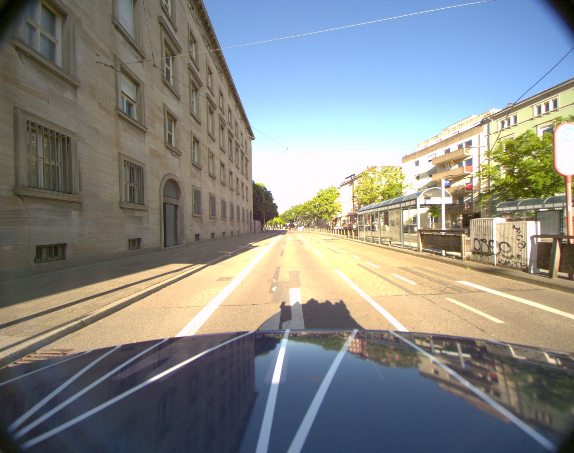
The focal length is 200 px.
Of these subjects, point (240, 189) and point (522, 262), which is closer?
point (522, 262)

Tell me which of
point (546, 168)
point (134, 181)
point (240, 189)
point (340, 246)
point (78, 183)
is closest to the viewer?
point (78, 183)

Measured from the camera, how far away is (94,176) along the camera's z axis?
306 inches

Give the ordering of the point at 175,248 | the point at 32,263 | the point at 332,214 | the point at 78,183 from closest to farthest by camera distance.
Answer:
the point at 32,263 < the point at 78,183 < the point at 175,248 < the point at 332,214

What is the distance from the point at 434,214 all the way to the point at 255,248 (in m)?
30.5

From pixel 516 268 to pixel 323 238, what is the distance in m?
17.8

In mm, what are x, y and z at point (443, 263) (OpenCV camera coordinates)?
(5652, 1263, 7356)

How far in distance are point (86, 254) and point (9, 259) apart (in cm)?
204

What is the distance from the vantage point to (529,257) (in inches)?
205

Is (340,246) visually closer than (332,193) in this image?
Yes

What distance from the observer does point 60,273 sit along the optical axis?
6.53 metres

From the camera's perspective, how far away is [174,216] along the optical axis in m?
13.9

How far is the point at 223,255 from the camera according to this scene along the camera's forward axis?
11624mm

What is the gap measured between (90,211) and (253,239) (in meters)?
16.8

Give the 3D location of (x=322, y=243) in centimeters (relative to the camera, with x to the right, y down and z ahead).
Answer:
(301, 129, 1757)

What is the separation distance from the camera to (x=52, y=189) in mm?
6670

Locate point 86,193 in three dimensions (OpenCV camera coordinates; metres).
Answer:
(-7.45, -1.29, 7.46)

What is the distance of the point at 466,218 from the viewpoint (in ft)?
113

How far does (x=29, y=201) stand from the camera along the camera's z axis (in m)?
5.73

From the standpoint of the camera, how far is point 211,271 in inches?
317

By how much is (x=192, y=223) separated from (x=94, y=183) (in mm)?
7947

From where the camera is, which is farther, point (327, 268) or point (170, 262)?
point (170, 262)

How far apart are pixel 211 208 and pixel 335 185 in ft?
181
